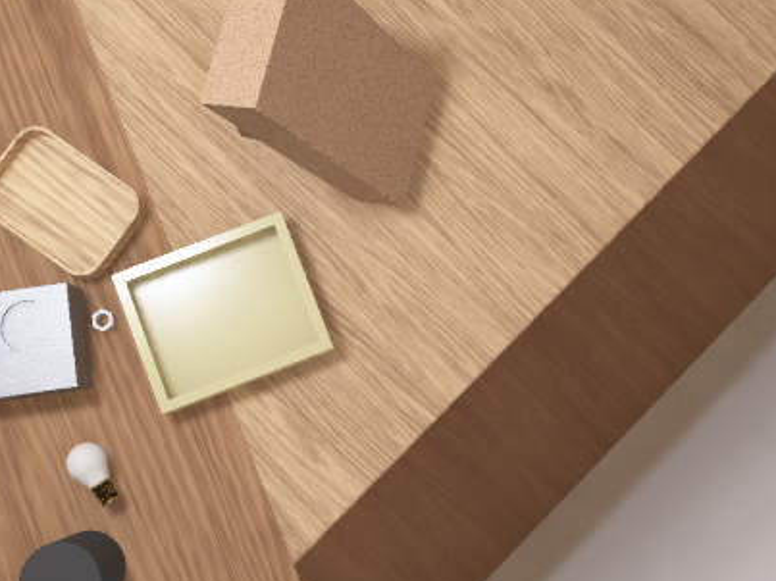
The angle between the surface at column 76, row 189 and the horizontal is 0°.
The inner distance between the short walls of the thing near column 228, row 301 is 4.9in.
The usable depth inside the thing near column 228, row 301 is 0.7in.
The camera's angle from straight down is 7°.
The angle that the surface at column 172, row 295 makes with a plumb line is 90°.
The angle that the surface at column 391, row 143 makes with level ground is 61°.
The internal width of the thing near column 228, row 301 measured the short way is 3.9in.
